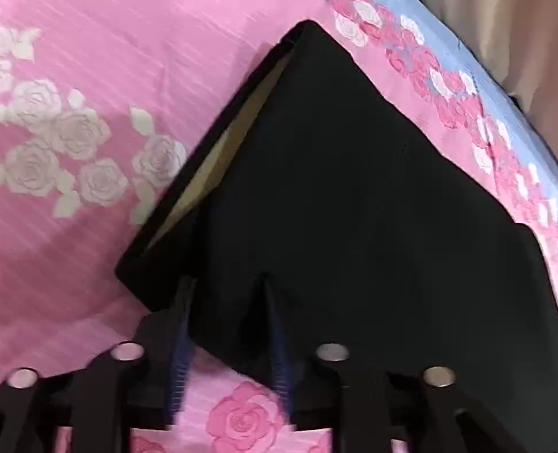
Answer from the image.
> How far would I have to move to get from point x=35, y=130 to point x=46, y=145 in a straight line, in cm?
approx. 0.9 centimetres
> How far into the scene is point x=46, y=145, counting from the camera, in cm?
approx. 12.3 centimetres
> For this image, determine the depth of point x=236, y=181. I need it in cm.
approx. 13.3 centimetres
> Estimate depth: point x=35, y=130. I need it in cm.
approx. 12.1 centimetres
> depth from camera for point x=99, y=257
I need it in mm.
approx. 126 millimetres
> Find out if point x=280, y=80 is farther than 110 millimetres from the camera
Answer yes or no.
yes
